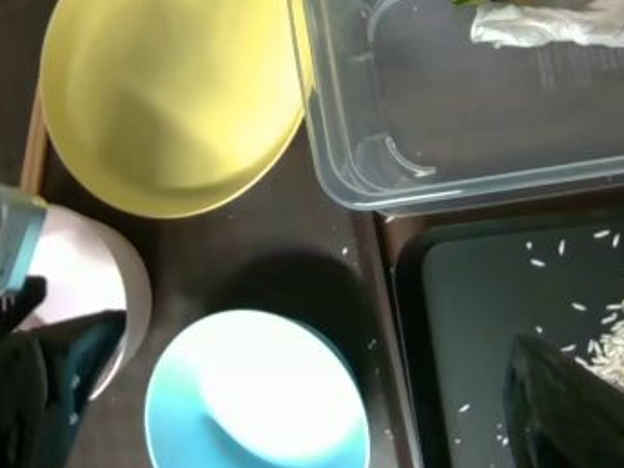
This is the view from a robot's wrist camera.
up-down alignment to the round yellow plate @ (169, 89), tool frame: 4 centimeters down
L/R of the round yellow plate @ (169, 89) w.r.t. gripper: left
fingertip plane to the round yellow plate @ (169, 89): 29 centimeters
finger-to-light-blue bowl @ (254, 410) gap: 27 centimeters
